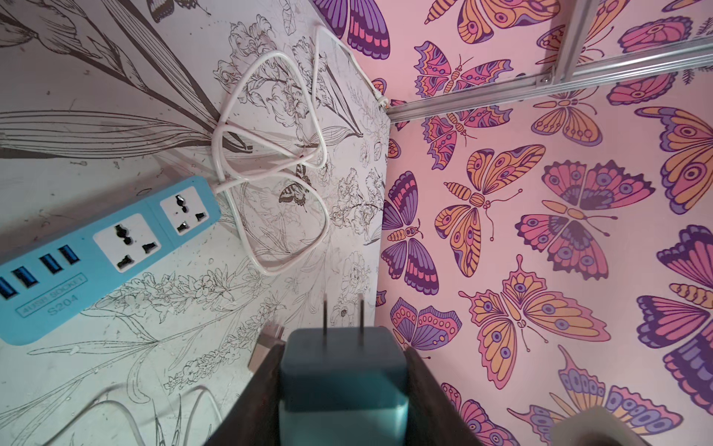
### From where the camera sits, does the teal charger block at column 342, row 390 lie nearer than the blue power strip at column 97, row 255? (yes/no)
yes

